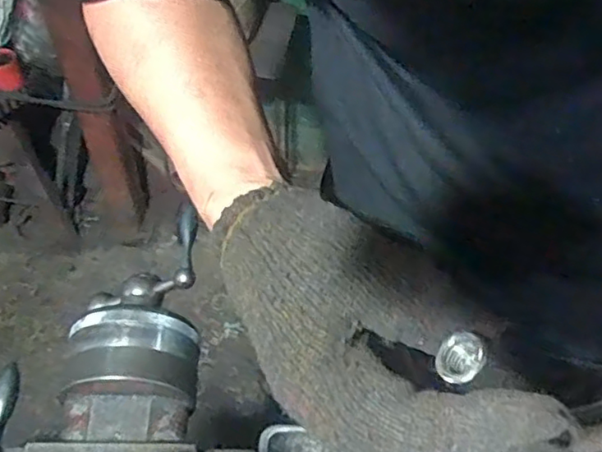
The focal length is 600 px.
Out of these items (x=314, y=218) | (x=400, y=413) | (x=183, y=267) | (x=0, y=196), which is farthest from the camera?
(x=0, y=196)

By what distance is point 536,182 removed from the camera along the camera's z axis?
0.327 m

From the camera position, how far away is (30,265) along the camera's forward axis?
1509 millimetres

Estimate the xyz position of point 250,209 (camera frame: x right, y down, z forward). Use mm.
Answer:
(-25, -8, 296)

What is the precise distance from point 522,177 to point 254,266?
0.154 meters

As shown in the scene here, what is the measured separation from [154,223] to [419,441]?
1.418 m

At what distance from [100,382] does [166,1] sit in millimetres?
283

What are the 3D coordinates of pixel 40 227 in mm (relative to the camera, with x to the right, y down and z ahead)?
(-707, 5, 1583)

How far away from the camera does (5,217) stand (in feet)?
5.169

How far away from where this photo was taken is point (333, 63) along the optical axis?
0.394 meters

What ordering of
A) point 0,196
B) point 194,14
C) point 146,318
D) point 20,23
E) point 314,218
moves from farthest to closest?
point 0,196, point 20,23, point 146,318, point 194,14, point 314,218

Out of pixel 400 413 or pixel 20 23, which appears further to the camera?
pixel 20 23

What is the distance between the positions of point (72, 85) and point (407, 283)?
104.2 centimetres

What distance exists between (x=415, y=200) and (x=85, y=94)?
0.948 m

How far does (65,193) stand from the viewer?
1457 mm

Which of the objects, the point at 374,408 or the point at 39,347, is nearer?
the point at 374,408

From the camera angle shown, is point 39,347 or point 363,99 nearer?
point 363,99

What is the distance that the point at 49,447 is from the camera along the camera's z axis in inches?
17.49

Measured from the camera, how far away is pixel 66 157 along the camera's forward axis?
4.649 feet

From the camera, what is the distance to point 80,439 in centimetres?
45.1

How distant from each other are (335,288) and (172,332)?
0.267 m

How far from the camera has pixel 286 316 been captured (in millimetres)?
257

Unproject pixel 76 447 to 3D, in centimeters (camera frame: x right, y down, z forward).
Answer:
(-16.5, 16.1, 44.4)
